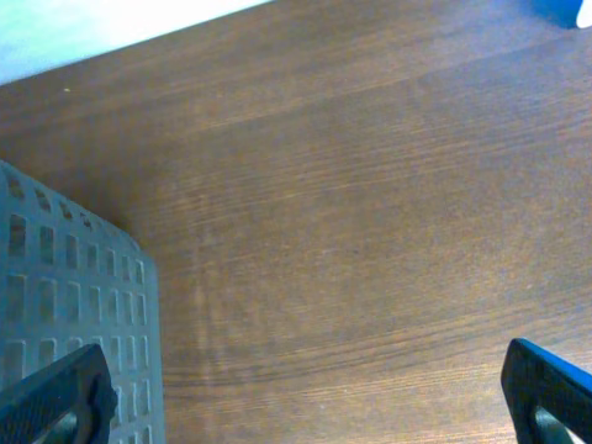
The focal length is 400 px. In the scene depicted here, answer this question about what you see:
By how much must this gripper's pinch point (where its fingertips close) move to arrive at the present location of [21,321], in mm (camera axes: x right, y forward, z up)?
(-151, 125, -20)

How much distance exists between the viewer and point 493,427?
315 mm

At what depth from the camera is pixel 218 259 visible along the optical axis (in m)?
0.41

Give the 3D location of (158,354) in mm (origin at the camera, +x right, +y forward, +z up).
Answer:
(-132, 389, -128)

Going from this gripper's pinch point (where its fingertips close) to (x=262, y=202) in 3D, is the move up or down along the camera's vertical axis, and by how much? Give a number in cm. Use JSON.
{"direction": "up", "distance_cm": 5.4}

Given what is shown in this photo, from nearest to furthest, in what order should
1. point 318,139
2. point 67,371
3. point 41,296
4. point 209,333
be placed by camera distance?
point 67,371, point 41,296, point 209,333, point 318,139

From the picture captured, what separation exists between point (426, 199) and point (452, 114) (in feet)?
0.30

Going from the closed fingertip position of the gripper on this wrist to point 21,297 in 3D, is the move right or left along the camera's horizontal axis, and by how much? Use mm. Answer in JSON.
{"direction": "left", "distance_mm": 153}

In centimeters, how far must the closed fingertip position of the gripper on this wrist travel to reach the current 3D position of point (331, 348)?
27.8

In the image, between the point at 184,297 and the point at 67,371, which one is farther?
the point at 184,297

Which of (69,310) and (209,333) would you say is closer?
(69,310)

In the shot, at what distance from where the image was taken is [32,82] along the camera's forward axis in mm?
532

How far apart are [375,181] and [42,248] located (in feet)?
0.91

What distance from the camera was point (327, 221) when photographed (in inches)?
15.38

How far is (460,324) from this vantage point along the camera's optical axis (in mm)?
340

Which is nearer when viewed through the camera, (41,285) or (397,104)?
(41,285)

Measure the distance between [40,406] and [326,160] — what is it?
14.00 inches

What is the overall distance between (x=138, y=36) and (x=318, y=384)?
0.46 meters

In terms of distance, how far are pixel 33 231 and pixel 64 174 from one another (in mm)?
273

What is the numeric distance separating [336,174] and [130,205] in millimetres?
230

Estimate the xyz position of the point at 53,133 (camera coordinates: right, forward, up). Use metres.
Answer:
(-0.299, 0.500, 0.109)

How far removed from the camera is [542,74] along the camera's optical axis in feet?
1.24

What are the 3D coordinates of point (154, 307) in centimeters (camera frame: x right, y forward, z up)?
(-13.9, 39.9, -8.4)

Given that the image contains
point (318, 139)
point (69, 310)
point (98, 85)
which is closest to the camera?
point (69, 310)

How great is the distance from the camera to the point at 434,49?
0.41 metres

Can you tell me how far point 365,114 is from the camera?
16.14 inches

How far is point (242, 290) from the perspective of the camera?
1.289 ft
